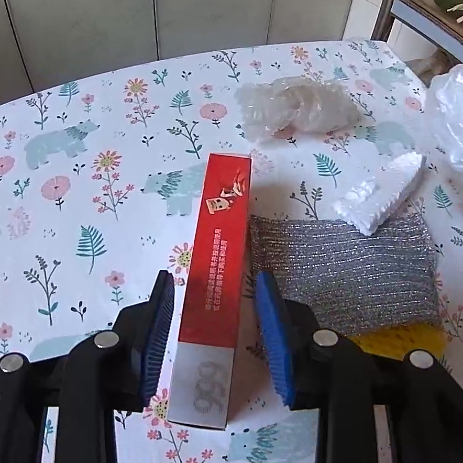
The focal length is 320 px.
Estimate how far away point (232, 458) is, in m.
0.119
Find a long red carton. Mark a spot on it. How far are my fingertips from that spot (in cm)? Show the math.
Where the fingertips would meet: pixel (216, 283), depth ≈ 13.1 cm
Long red carton: pixel (199, 387), depth ≈ 10.8 cm
Ahead = object depth - fingertip depth = 10.8 - 13.1 = -2.3 cm
Right of the fingertips ≈ -0.6 cm
Down from the fingertips ≈ 3.7 cm
Distance = √(ahead² + right² + down²) = √((-2.3)² + (-0.6)² + 3.7²) = 4.4 cm
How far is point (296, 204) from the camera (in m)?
0.212
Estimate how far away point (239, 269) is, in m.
0.140
